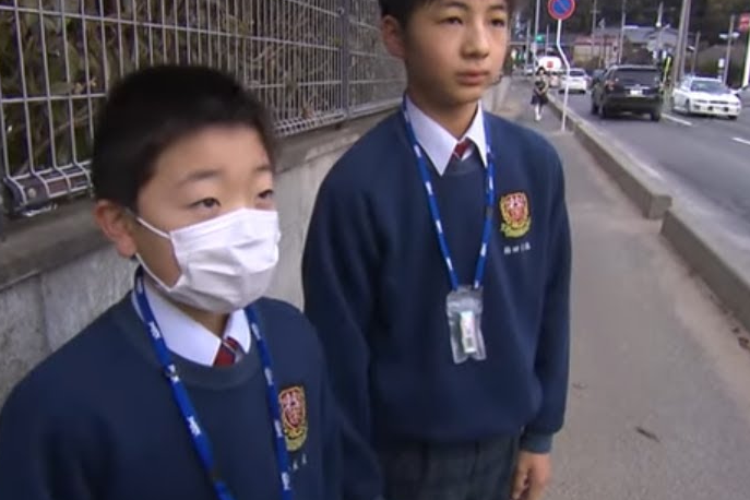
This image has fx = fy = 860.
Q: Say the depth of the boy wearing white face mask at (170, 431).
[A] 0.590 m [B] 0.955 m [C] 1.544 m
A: B
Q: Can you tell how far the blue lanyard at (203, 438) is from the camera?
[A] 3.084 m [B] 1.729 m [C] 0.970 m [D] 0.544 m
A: C
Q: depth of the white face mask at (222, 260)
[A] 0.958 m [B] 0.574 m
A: A
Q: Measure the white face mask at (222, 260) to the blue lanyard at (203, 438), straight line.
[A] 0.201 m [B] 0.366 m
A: A
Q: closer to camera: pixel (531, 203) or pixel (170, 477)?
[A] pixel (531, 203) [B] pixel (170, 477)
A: B
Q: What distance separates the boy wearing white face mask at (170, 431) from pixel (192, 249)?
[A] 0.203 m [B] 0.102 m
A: A
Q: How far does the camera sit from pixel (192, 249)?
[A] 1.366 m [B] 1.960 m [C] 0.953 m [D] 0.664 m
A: C
